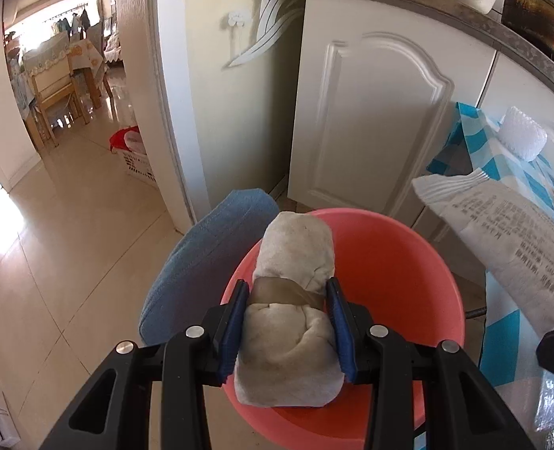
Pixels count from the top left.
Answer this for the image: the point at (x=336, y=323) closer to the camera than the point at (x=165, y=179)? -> yes
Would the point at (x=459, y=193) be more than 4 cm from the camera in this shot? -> yes
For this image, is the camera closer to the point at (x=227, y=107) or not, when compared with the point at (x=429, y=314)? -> no
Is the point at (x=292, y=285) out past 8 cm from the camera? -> yes
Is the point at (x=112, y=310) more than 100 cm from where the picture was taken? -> no
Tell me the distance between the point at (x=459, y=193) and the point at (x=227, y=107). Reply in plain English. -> Straight-line distance, the point at (x=459, y=193) to the point at (x=227, y=107): 51.2 cm.
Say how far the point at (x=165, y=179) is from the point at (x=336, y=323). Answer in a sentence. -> The actual distance between the point at (x=165, y=179) and the point at (x=336, y=323) is close to 57.0 cm.
